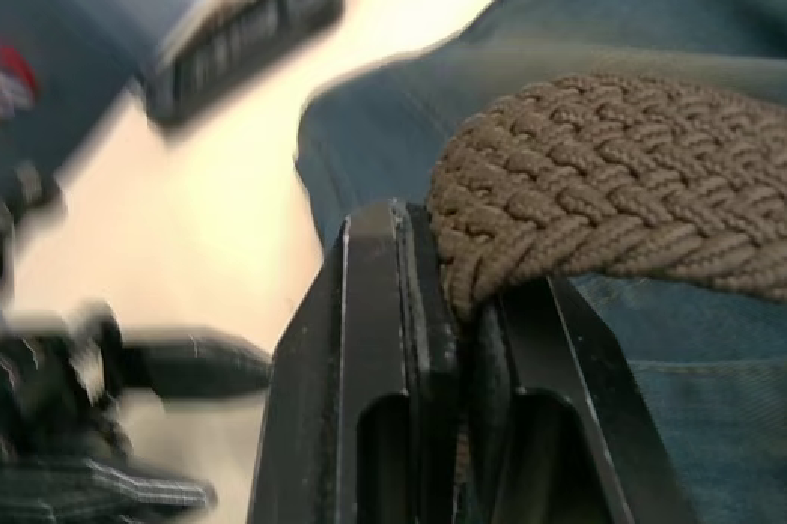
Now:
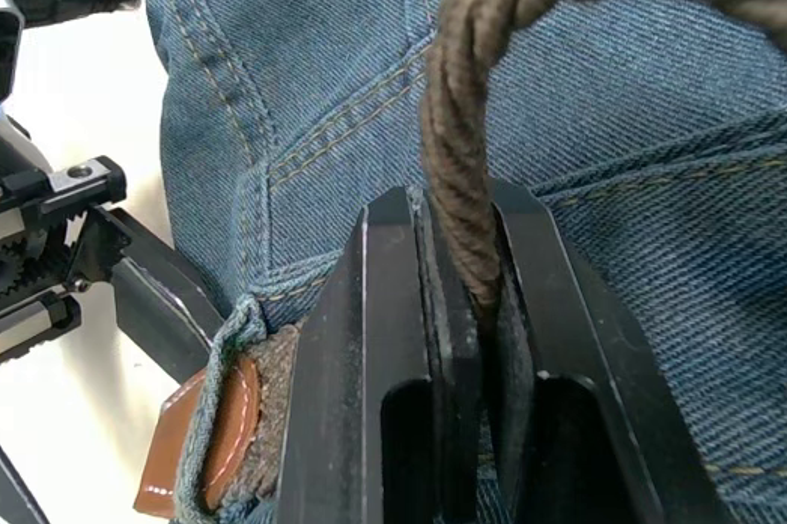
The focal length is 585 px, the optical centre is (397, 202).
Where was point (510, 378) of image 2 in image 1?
on the gripper
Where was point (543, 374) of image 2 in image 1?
on the gripper
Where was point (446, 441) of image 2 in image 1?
on the gripper
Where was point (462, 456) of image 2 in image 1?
on the gripper
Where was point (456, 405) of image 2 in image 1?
on the gripper
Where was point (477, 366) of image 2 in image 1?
on the gripper
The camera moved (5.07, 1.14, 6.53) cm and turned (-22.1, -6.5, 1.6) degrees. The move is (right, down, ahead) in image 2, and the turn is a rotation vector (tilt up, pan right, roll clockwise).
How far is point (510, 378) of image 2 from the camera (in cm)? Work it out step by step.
Same point in image 1: it moves with the camera, so can't triangulate
Estimated depth ≈ 6.3 cm
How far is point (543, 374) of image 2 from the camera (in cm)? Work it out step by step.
Same point in image 1: it moves with the camera, so can't triangulate
Estimated depth ≈ 5.7 cm
